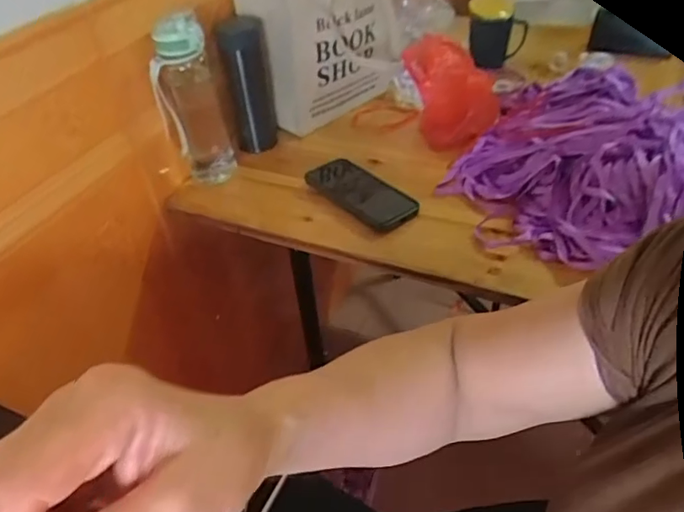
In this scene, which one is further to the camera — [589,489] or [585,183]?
[585,183]

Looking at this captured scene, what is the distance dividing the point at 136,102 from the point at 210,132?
0.122 m

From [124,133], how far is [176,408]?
0.596m

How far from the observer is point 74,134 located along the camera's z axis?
24.11 inches

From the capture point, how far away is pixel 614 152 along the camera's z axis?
65.0 cm

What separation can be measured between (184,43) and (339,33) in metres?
0.249

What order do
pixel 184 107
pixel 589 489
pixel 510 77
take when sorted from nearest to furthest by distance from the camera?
pixel 589 489
pixel 184 107
pixel 510 77

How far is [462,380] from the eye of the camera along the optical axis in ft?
1.191

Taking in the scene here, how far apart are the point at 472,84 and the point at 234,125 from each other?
1.187ft

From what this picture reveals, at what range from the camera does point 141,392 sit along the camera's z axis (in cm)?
19.5

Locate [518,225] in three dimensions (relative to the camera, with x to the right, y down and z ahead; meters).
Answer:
(0.216, -0.038, 0.668)

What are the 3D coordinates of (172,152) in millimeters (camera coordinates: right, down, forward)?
(-246, -151, 790)

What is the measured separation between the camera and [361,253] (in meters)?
0.680

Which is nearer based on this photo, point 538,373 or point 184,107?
point 538,373

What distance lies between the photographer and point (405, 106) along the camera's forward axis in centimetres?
93.4

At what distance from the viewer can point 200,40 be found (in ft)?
2.275

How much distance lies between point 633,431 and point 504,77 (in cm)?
83.2

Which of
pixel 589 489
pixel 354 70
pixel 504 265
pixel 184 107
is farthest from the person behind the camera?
pixel 354 70

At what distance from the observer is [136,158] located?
0.730 meters

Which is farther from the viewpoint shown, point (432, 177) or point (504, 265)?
point (432, 177)

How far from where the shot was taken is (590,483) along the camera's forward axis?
1.064 ft

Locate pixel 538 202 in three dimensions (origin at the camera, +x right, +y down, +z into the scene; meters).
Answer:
(0.251, -0.068, 0.695)

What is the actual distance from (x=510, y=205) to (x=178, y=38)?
0.470 m
